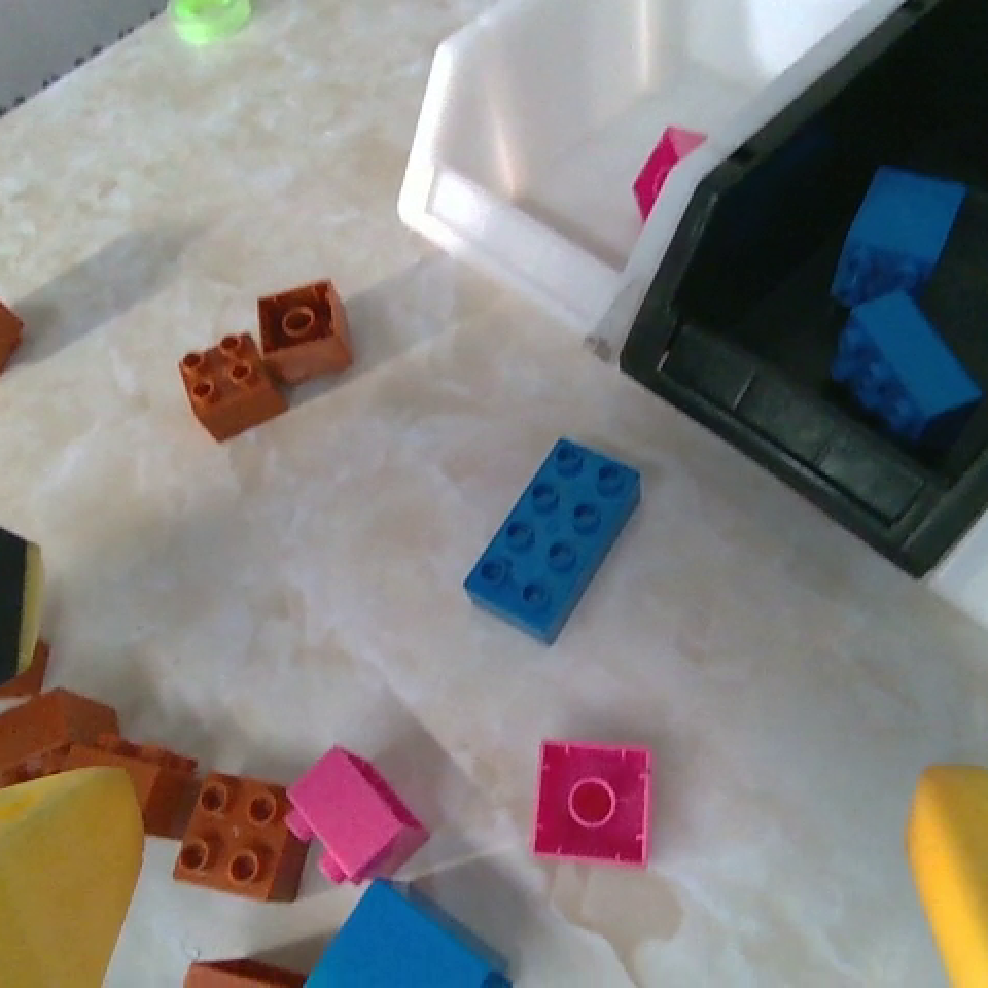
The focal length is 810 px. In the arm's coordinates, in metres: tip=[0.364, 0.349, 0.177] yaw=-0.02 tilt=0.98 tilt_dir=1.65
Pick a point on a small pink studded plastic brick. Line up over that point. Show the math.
Small pink studded plastic brick: at (595, 797)
Where the gripper would land: (609, 902)
Gap right in the image ≈ -0.001 m
Gap up in the image ≈ 0.026 m
Image right, in the arm's axes = (cos(yaw), sin(yaw)) = (cos(-0.02), sin(-0.02)) = (1.000, -0.020)
Image up, in the arm's axes = (-sin(yaw), cos(yaw)) = (0.020, 1.000)
Move = gap right * image right + gap up * image up = -0.001 * (1.000, -0.020) + 0.026 * (0.020, 1.000) = (0.000, 0.026) m
Target = tip + move = (0.364, 0.349) + (0.000, 0.026) = (0.364, 0.375) m
Length of the move = sqrt(0.000^2 + 0.026^2) = 0.026 m
Already lined up (within 0.02 m)? 0.026 >= 0.02, so no
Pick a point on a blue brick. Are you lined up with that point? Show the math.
Blue brick: at (536, 567)
Where the gripper would land: (609, 902)
Gap right in the image ≈ -0.016 m
Gap up in the image ≈ 0.098 m
Image right, in the arm's axes = (cos(yaw), sin(yaw)) = (cos(-0.02), sin(-0.02)) = (1.000, -0.020)
Image up, in the arm's axes = (-sin(yaw), cos(yaw)) = (0.020, 1.000)
Move = gap right * image right + gap up * image up = -0.016 * (1.000, -0.020) + 0.098 * (0.020, 1.000) = (-0.014, 0.098) m
Target = tip + move = (0.364, 0.349) + (-0.014, 0.098) = (0.350, 0.447) m
Length of the move = sqrt((-0.014)^2 + 0.098^2) = 0.099 m
Lined up (within 0.02 m)? 0.099 >= 0.02, so no
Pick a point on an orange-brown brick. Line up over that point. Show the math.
Orange-brown brick: at (239, 849)
Where the gripper would land: (609, 902)
Gap right in the image ≈ -0.105 m
Gap up in the image ≈ 0.015 m
Image right, in the arm's axes = (cos(yaw), sin(yaw)) = (cos(-0.02), sin(-0.02)) = (1.000, -0.020)
Image up, in the arm's axes = (-sin(yaw), cos(yaw)) = (0.020, 1.000)
Move = gap right * image right + gap up * image up = -0.105 * (1.000, -0.020) + 0.015 * (0.020, 1.000) = (-0.105, 0.017) m
Target = tip + move = (0.364, 0.349) + (-0.105, 0.017) = (0.259, 0.366) m
Length of the move = sqrt((-0.105)^2 + 0.017^2) = 0.106 m
Already lined up (within 0.02 m)? 0.106 >= 0.02, so no
